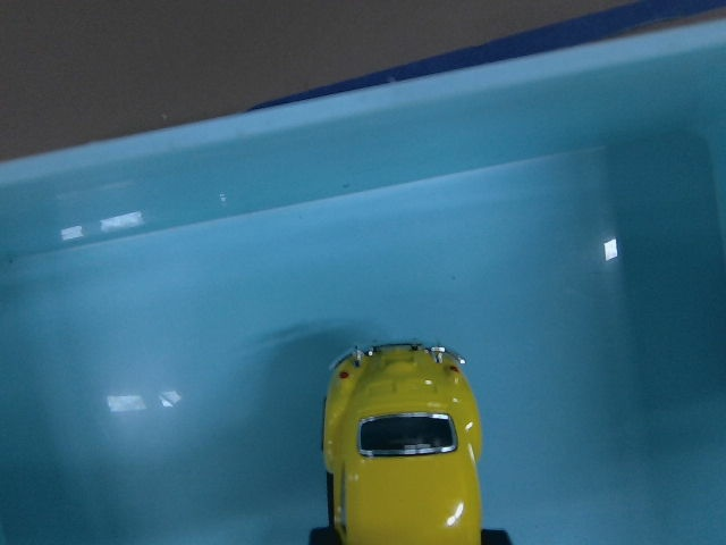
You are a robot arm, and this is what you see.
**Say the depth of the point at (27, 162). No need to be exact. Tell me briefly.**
10 cm.

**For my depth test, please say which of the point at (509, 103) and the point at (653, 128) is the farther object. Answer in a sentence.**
The point at (653, 128) sits farther back.

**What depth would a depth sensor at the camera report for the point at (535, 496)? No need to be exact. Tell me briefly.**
Estimated at 21 cm.

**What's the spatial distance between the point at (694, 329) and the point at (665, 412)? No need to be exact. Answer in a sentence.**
It comes to 3 cm.

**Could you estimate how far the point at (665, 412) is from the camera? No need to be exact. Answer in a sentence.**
The depth is 20 cm.

